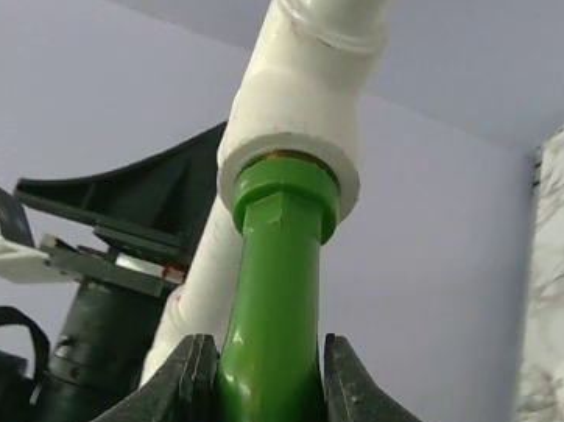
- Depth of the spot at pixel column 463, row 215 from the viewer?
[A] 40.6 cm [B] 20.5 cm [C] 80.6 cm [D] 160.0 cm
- C
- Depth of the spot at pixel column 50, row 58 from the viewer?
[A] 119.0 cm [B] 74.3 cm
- B
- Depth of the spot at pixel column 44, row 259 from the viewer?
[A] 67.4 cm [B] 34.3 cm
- B
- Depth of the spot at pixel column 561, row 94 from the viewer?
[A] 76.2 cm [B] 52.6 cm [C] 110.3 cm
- A
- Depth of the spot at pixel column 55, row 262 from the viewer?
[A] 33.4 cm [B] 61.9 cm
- A
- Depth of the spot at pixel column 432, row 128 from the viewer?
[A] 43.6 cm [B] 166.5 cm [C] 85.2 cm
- C
